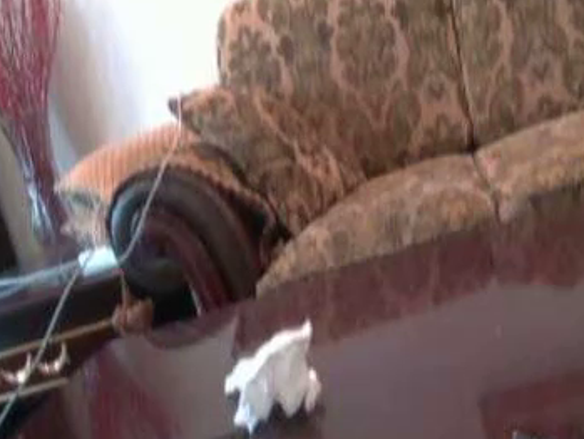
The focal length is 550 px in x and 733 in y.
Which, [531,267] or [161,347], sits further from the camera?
[161,347]

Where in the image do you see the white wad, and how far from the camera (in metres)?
(273, 377), 0.412 metres

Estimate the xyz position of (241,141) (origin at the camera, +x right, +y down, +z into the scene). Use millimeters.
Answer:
(-111, -136, 1306)

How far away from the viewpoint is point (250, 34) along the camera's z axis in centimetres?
171.5

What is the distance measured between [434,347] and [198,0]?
70.33 inches

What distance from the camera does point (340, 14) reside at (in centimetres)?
164.3

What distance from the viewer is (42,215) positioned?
207.5 cm

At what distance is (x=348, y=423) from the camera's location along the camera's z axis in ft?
1.250

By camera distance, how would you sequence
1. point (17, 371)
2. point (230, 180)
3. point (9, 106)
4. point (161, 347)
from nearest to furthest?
point (161, 347)
point (230, 180)
point (17, 371)
point (9, 106)

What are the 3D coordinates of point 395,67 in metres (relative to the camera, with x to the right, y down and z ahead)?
(0.308, -0.332, 1.591)

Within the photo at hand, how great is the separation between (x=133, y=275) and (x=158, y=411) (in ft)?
2.508

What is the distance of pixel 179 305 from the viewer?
127.3 cm

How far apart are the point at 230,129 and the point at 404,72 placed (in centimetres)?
56.7

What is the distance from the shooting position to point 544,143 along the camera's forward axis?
1.198 m

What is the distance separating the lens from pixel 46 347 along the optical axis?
4.635 ft

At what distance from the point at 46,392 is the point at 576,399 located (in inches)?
55.51

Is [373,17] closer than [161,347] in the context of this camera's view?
No

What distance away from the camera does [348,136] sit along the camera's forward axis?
1614mm
